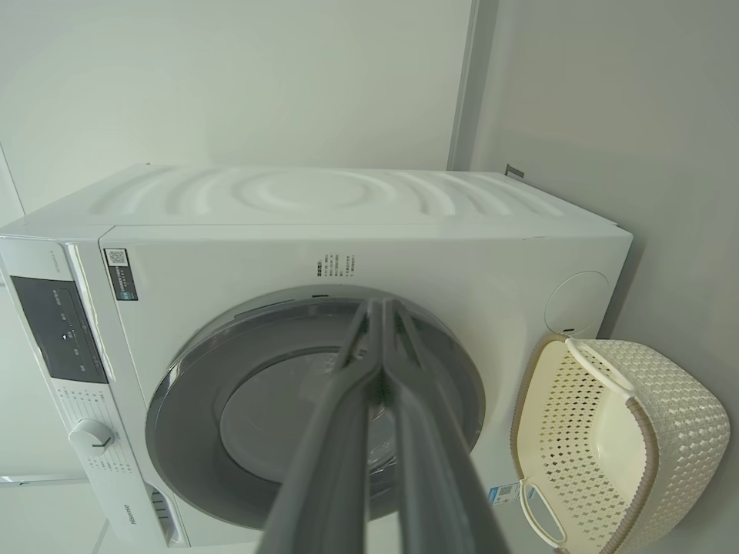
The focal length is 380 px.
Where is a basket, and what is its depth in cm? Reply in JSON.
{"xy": [620, 422], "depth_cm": 54.3}
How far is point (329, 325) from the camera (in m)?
0.431
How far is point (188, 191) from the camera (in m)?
0.535
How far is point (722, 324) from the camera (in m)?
0.411
